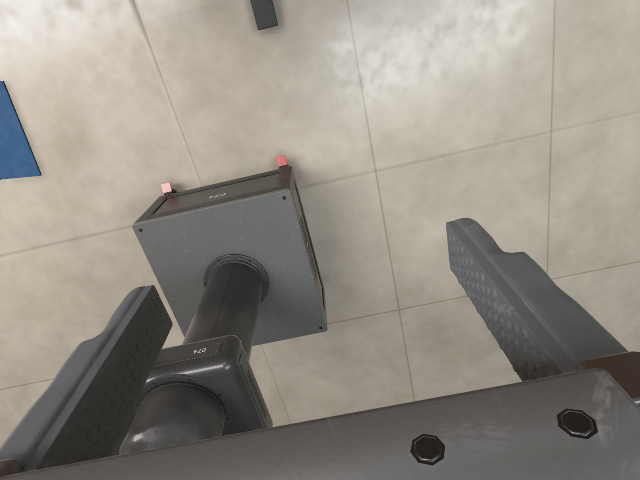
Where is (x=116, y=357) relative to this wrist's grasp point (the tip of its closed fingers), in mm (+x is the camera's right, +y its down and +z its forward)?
(-54, 22, -33)

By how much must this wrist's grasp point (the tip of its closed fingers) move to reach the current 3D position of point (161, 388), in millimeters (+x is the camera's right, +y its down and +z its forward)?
(-265, 241, 536)

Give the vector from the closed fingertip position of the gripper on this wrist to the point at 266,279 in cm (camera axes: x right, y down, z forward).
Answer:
(-15.5, 10.6, 106.1)

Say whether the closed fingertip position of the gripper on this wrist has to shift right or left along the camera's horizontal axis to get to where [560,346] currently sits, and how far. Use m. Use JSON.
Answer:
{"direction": "right", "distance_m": 0.057}

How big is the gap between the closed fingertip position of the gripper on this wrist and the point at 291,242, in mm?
1020

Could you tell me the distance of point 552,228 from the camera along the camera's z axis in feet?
4.957

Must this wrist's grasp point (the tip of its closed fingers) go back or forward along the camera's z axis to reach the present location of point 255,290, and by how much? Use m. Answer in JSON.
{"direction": "forward", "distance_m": 0.964}

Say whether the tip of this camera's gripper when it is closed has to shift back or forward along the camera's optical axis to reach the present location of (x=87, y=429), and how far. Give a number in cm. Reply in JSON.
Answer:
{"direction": "back", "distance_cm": 5.0}

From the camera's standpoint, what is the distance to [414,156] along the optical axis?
4.510 ft

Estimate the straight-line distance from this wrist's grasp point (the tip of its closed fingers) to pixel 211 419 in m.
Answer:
0.621

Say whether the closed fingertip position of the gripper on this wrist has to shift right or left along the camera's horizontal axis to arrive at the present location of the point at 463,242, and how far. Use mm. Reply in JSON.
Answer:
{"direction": "right", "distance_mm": 53}

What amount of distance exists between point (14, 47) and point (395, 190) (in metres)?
1.262

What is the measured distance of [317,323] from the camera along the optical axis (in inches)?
51.22

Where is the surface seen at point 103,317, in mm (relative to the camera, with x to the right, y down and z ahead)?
(-876, 314, 1627)

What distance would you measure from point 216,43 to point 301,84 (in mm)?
278

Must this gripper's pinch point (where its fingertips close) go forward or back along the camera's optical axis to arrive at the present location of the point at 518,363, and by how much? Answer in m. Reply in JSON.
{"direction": "back", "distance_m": 0.052}

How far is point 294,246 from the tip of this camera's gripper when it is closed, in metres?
1.025

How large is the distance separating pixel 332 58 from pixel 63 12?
788mm

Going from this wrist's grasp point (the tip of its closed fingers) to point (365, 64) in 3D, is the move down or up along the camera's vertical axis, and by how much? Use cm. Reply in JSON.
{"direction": "up", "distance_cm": 55.7}

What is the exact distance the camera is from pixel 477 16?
47.05 inches
